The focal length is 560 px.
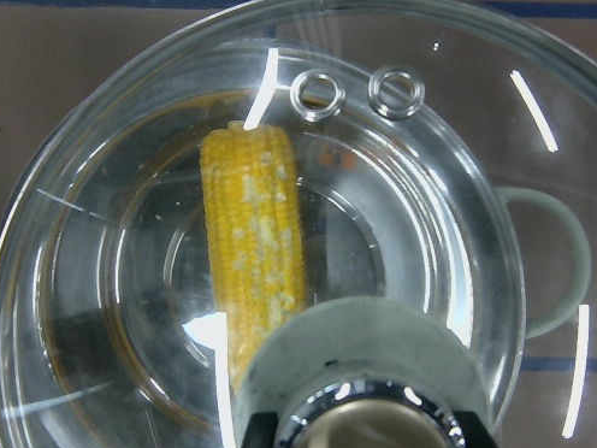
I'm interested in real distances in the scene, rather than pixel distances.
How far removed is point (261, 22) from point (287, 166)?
0.09 metres

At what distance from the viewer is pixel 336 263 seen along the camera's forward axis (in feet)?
0.97

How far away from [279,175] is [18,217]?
121 mm

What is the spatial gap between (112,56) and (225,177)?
16.8cm

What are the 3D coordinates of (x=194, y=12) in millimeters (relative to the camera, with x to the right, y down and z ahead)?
(-68, -139, 376)

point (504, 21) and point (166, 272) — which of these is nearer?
point (504, 21)

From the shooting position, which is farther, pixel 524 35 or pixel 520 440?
pixel 520 440

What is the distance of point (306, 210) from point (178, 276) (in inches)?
2.84

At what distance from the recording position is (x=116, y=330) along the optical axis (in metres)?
0.26

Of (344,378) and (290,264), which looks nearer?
(344,378)

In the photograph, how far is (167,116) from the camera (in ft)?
0.73

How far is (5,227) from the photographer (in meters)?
0.20

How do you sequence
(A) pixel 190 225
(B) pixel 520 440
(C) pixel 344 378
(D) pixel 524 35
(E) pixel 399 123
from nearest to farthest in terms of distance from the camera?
(C) pixel 344 378 → (D) pixel 524 35 → (E) pixel 399 123 → (A) pixel 190 225 → (B) pixel 520 440

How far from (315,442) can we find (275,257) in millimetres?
156

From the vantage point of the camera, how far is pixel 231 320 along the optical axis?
0.29 meters

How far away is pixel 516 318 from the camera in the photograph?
268mm

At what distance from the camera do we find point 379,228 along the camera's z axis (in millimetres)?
293

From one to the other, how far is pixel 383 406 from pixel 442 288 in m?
0.17

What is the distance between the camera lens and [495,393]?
270mm

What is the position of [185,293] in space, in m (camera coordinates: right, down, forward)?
(-0.057, 0.035, 0.284)

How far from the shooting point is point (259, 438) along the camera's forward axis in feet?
0.45

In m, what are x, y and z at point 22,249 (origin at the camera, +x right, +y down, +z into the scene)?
(-0.097, 0.009, 0.200)

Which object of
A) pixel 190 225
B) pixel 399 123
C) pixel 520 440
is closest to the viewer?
pixel 399 123
